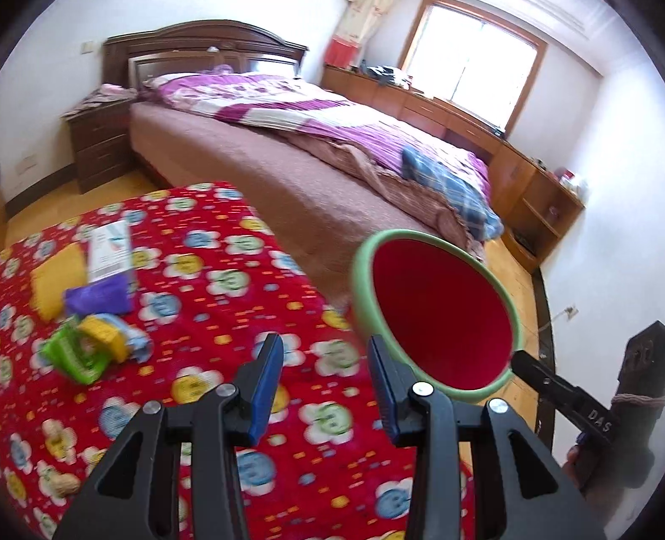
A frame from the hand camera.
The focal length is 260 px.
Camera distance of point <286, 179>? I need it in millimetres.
approximately 675 millimeters
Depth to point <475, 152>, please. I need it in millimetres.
approximately 2221 millimeters
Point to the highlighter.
I can't find the highlighter in this picture.
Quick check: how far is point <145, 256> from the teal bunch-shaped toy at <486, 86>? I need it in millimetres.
I'd need a view that shows the teal bunch-shaped toy, and this one doesn't.
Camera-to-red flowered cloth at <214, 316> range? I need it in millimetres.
approximately 209 millimeters
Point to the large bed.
<289, 165>
